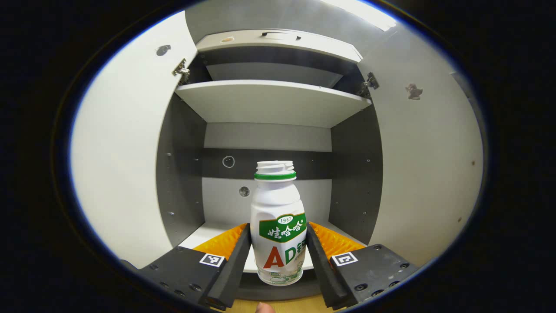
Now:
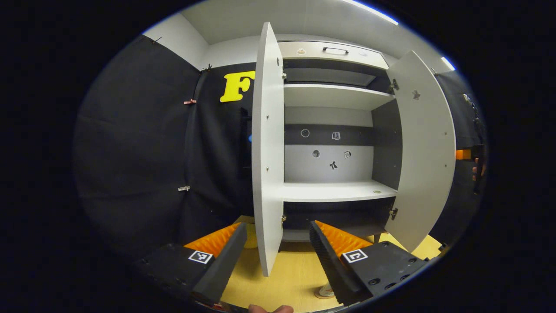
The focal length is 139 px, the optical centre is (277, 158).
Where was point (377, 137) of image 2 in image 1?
[337, 166]
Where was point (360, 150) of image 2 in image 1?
[312, 185]
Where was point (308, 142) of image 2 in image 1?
[232, 175]
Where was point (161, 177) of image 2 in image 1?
out of view
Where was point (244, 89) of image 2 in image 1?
hidden
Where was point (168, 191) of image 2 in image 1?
out of view
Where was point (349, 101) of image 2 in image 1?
[295, 113]
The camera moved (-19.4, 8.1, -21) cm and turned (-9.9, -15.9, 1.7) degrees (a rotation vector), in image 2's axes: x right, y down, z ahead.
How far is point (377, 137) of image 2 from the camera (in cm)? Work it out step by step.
Match in image 1: (337, 166)
Lens distortion: too large to triangulate
Depth by eye ≈ 61.7 cm
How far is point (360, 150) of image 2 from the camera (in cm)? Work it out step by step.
Match in image 1: (312, 185)
Lens distortion: too large to triangulate
Depth by eye ≈ 68.5 cm
